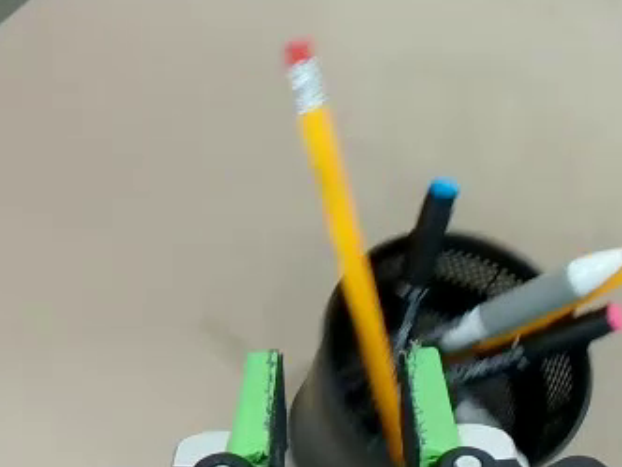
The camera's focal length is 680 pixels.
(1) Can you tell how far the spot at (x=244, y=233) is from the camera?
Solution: roughly 31.0 centimeters
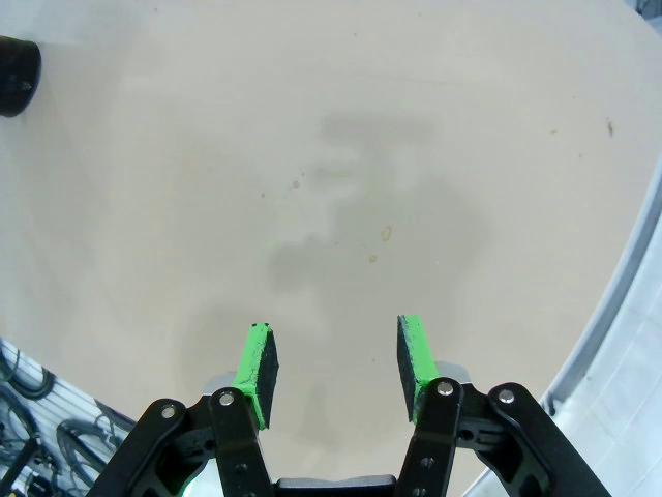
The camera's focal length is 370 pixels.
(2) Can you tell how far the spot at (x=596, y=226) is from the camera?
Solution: roughly 28.2 centimeters
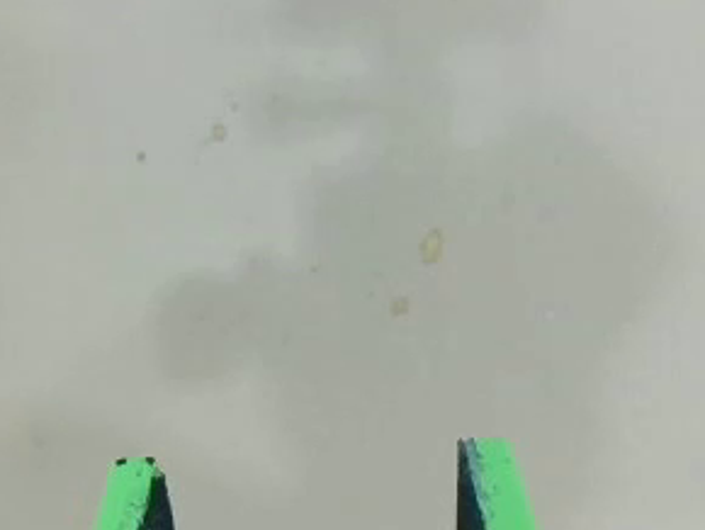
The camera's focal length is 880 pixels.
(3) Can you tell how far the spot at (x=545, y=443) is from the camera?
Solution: roughly 30.8 centimeters
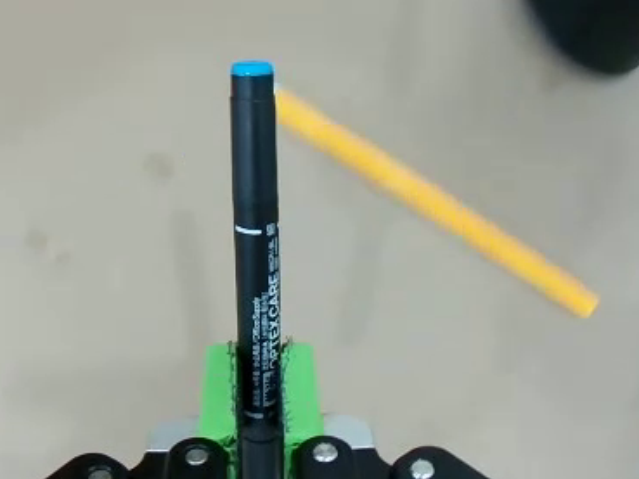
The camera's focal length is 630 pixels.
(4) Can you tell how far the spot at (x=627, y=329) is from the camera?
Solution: roughly 26.9 centimeters
